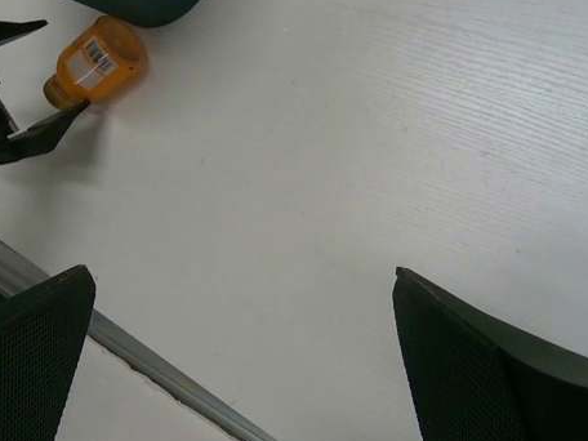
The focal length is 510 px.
(1) am i right that the spot at 121,301 is further from camera than the spot at 499,21
Return a boolean.
Solution: True
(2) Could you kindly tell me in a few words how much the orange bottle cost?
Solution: Sorry, the photo can't tell.
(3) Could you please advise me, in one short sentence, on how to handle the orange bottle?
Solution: Please grip it gently around its body so that it isn't squeezed too hard or dropped.
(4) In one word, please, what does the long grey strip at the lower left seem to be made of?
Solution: Metal
(5) How far into the scene is the orange bottle at pixel 101,59, counting from the camera? Round it.
Solution: About 50 cm.
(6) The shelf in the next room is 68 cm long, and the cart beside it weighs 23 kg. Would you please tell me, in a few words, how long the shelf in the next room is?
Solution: It is 68 cm long.
